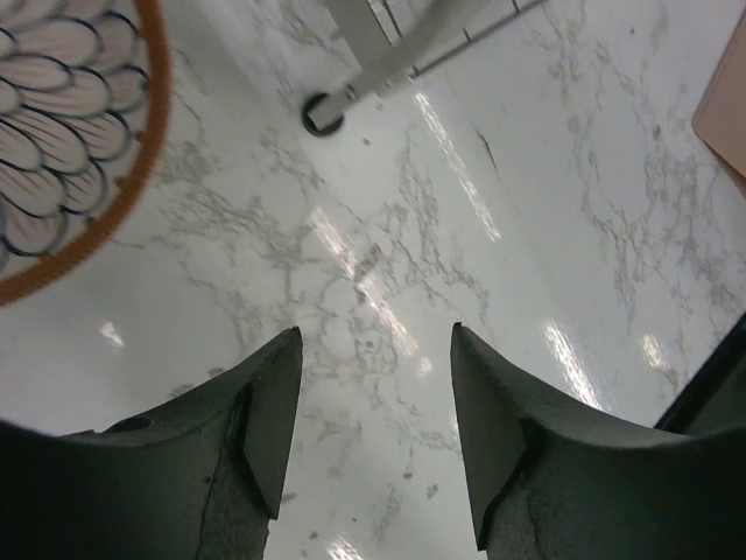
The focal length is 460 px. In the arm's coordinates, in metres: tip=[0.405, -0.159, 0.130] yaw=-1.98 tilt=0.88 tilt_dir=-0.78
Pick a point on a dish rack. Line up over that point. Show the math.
Dish rack: pixel (321, 113)
Where the gripper would land: (292, 300)
Offset right in the image ≈ 0.011 m
Offset up in the image ≈ 0.097 m
Image right, in the arm's axes = (cos(yaw), sin(yaw)) = (cos(-1.98), sin(-1.98)) = (-0.398, -0.917)
Image up, in the arm's axes = (-sin(yaw), cos(yaw)) = (0.917, -0.398)
Move = offset right · image right + offset up · image up = 0.011 · (-0.398, -0.917) + 0.097 · (0.917, -0.398) = (0.085, -0.049) m
Goal = tip + move = (0.405, -0.159) + (0.085, -0.049) = (0.490, -0.208) m
Length of the move = √(0.085² + (-0.049)²) = 0.098 m
Lined up to begin with (within 0.02 m)? 0.098 ≥ 0.02, so no
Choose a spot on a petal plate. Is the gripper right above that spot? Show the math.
Petal plate: pixel (53, 130)
Where the gripper would land: (292, 300)
Offset right in the image ≈ -0.108 m
Offset up in the image ≈ 0.082 m
Image right, in the arm's axes = (cos(yaw), sin(yaw)) = (cos(-1.98), sin(-1.98)) = (-0.398, -0.917)
Image up, in the arm's axes = (-sin(yaw), cos(yaw)) = (0.917, -0.398)
Move = offset right · image right + offset up · image up = -0.108 · (-0.398, -0.917) + 0.082 · (0.917, -0.398) = (0.118, 0.066) m
Goal = tip + move = (0.405, -0.159) + (0.118, 0.066) = (0.523, -0.093) m
Length of the move = √(0.118² + 0.066²) = 0.135 m
Lined up (within 0.02 m)? 0.135 ≥ 0.02, so no
